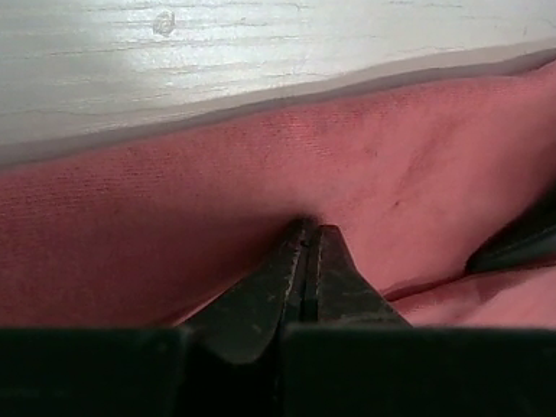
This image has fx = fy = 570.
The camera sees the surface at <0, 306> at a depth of 11 centimeters.
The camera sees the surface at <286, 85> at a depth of 12 centimeters.
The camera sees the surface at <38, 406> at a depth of 3 centimeters.
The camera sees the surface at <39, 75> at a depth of 9 centimeters.
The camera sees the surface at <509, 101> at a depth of 17 centimeters.
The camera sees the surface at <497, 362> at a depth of 3 centimeters.
